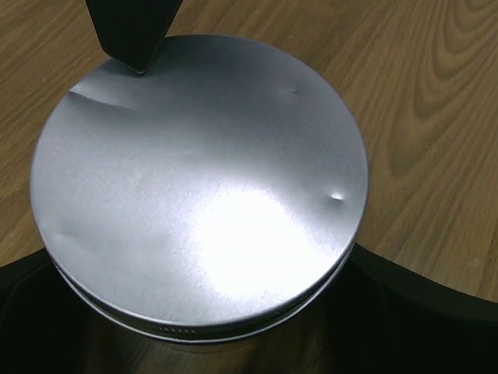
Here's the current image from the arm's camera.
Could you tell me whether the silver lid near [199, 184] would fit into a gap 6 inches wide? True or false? True.
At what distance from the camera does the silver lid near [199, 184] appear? Approximately 0.09 meters.
